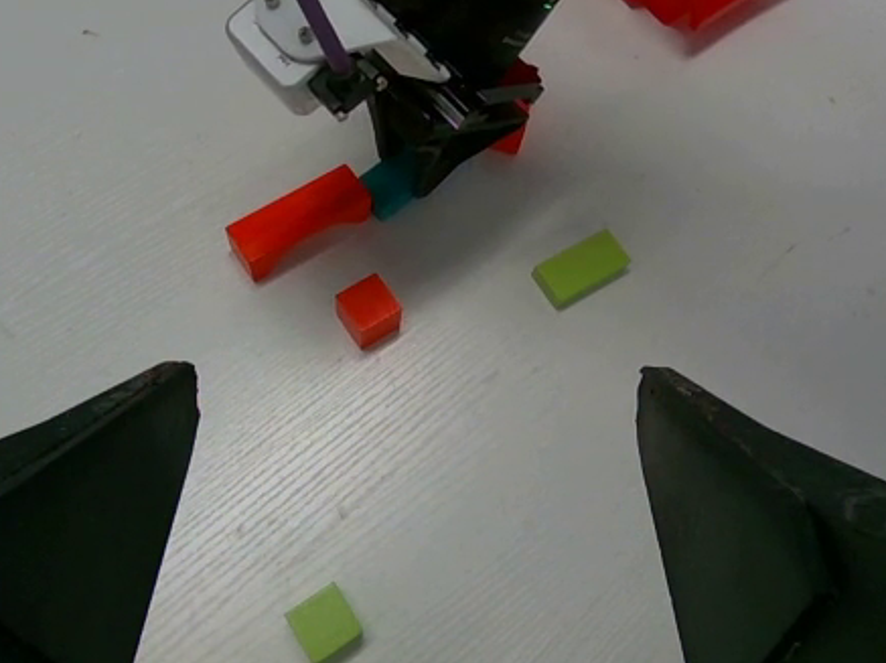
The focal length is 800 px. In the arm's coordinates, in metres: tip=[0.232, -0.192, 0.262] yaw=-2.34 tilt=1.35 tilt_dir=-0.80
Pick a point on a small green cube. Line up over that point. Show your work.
Small green cube: pixel (323, 621)
Where the gripper would land: (360, 565)
Gap right in the picture ≈ -0.015 m
Gap up in the picture ≈ -0.027 m
Picture right, in the arm's axes = (cos(yaw), sin(yaw)) = (cos(-2.34), sin(-2.34)) = (-0.696, -0.718)
Picture up, in the arm's axes = (-sin(yaw), cos(yaw)) = (0.718, -0.696)
Move = gap right * picture right + gap up * picture up = -0.015 * (-0.696, -0.718) + (-0.027) * (0.718, -0.696) = (-0.009, 0.030) m
Goal = tip + move = (0.232, -0.192) + (-0.009, 0.030) = (0.223, -0.162) m
Distance to move = sqrt((-0.009)^2 + 0.030^2) = 0.031 m
Lined up to begin with (within 0.02 m)? 0.031 >= 0.02, so no
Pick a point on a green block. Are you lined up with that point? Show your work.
Green block: pixel (599, 260)
Where the gripper would land: (360, 565)
Gap right in the picture ≈ 0.124 m
Gap up in the picture ≈ 0.162 m
Picture right, in the arm's axes = (cos(yaw), sin(yaw)) = (cos(-2.34), sin(-2.34)) = (-0.696, -0.718)
Picture up, in the arm's axes = (-sin(yaw), cos(yaw)) = (0.718, -0.696)
Move = gap right * picture right + gap up * picture up = 0.124 * (-0.696, -0.718) + 0.162 * (0.718, -0.696) = (0.030, -0.202) m
Goal = tip + move = (0.232, -0.192) + (0.030, -0.202) = (0.262, -0.394) m
Distance to move = sqrt(0.030^2 + (-0.202)^2) = 0.204 m
Lined up (within 0.02 m)? 0.204 >= 0.02, so no
